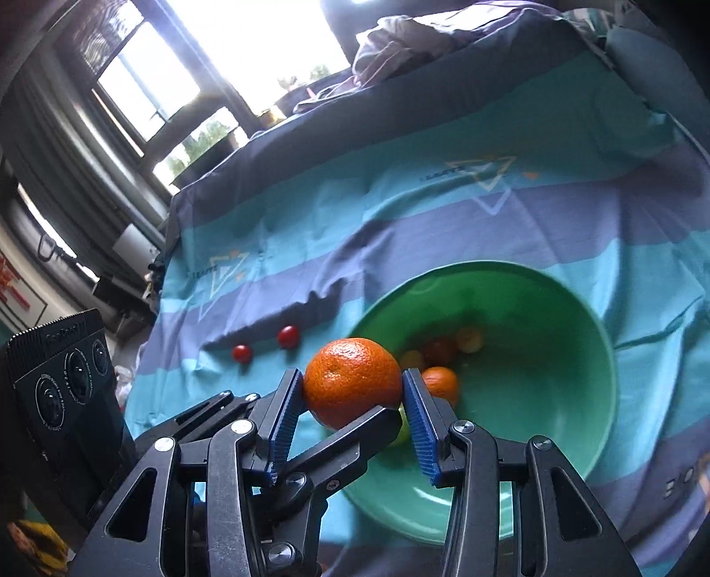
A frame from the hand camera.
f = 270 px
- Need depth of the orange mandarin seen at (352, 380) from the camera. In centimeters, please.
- Approx. 10.5 centimetres.
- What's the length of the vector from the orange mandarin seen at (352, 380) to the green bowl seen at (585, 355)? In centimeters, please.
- Approx. 16.4 centimetres.
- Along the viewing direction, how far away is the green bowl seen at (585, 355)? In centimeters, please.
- Approx. 13.7 centimetres.
